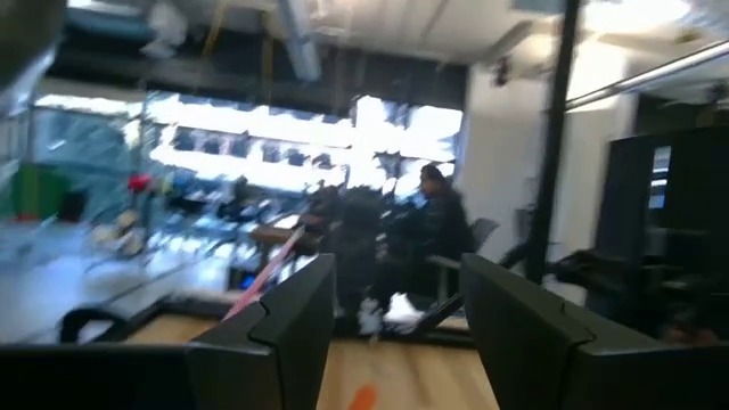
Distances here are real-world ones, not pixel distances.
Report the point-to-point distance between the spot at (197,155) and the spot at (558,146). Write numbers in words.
Fourteen feet.
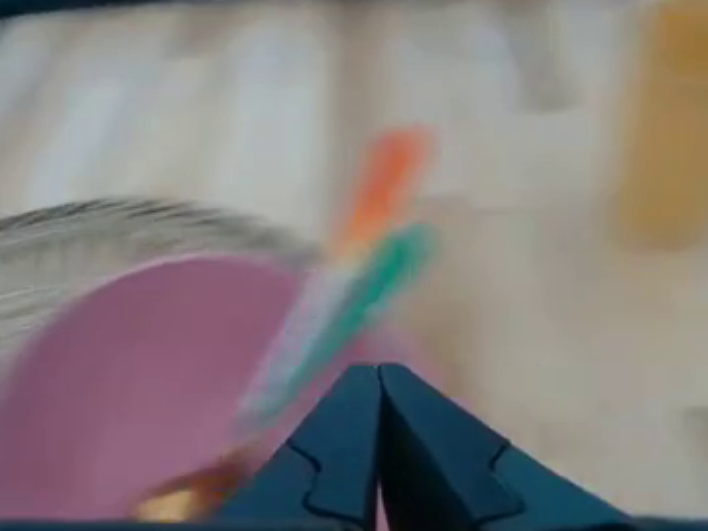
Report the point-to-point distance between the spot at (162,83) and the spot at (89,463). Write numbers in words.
One foot.
